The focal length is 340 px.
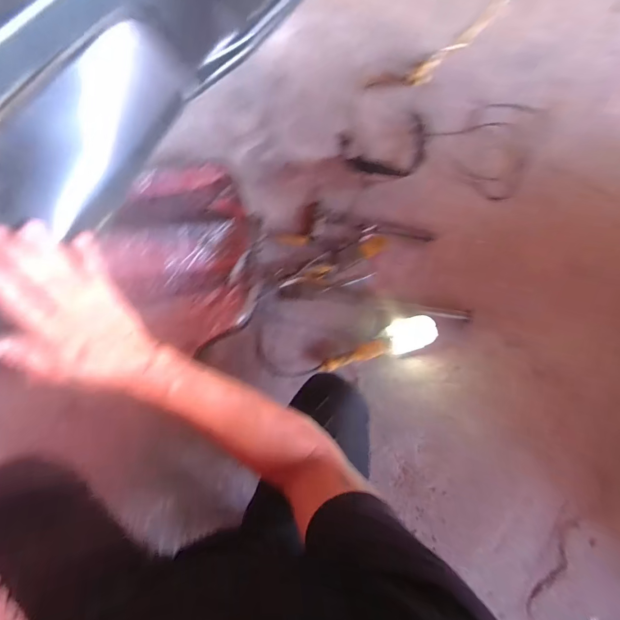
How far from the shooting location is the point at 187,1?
1.209 ft

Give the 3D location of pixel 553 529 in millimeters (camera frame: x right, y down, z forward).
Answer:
(560, 504, 779)

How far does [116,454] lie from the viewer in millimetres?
780

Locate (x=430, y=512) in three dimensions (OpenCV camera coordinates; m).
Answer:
(0.282, 0.473, 0.792)

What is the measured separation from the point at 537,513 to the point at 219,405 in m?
0.84

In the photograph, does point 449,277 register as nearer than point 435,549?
No

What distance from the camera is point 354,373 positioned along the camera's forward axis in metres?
0.84

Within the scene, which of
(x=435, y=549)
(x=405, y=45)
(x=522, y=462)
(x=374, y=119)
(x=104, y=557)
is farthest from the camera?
(x=405, y=45)

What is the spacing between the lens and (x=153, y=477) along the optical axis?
800 mm

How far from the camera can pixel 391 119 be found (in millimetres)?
1016

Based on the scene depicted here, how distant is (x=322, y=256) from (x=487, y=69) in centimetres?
81.4

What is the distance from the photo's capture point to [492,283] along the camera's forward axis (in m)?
1.14

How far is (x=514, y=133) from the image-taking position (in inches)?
41.10

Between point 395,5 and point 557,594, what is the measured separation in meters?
1.77

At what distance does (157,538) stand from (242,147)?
104.6cm

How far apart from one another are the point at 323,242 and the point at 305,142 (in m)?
0.33

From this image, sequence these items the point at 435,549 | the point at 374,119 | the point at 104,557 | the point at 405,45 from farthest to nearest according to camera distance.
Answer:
the point at 405,45, the point at 374,119, the point at 435,549, the point at 104,557

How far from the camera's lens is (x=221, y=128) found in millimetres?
1014

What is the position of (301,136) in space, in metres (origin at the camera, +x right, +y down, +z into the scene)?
(-0.025, -0.529, 1.036)

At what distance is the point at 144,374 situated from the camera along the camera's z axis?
36.8 cm

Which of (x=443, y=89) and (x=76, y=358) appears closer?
(x=76, y=358)

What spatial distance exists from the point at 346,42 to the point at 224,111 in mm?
497
